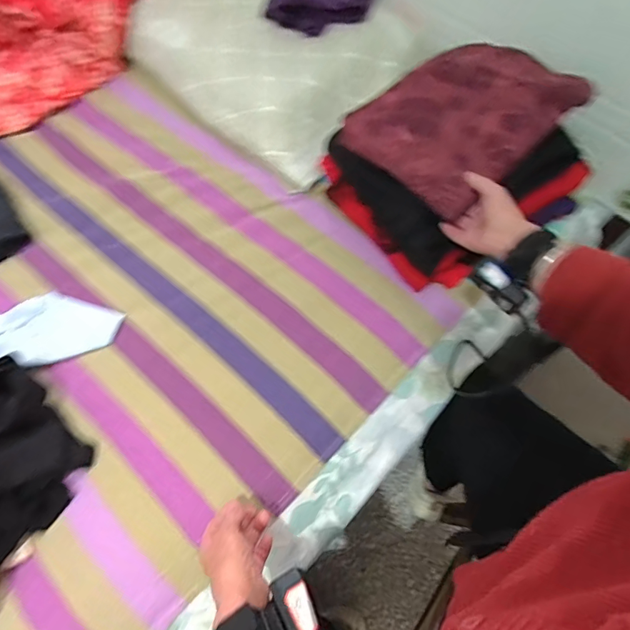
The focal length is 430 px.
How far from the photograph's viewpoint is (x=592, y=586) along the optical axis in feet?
0.73

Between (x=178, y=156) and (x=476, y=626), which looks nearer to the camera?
(x=476, y=626)

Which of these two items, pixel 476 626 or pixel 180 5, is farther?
pixel 180 5

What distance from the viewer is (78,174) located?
0.79m

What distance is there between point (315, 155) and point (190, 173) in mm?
223

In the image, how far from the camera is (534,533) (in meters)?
0.31

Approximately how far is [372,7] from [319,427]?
2.714 feet

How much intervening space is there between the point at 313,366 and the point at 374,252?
219 mm

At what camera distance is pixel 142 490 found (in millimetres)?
540

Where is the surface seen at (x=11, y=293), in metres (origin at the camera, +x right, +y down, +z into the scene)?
(-0.481, -0.035, 0.676)

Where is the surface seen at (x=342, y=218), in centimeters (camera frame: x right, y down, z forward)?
(4.7, -16.7, 73.2)

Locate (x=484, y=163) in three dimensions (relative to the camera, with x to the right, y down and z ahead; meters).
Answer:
(0.230, -0.206, 0.578)

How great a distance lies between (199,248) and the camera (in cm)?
70.6

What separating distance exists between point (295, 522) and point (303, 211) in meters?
0.48

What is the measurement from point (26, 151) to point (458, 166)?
0.80m

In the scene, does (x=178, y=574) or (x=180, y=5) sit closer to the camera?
(x=178, y=574)

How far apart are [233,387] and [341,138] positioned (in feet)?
1.34

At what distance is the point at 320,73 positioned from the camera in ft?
2.68

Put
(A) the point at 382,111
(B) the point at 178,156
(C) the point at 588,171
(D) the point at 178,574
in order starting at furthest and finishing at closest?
(B) the point at 178,156 → (C) the point at 588,171 → (A) the point at 382,111 → (D) the point at 178,574

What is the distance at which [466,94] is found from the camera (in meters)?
0.60

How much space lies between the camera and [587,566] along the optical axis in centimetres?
23.4

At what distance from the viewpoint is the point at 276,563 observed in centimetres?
53.4

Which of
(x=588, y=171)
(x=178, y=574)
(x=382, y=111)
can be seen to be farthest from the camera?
(x=588, y=171)
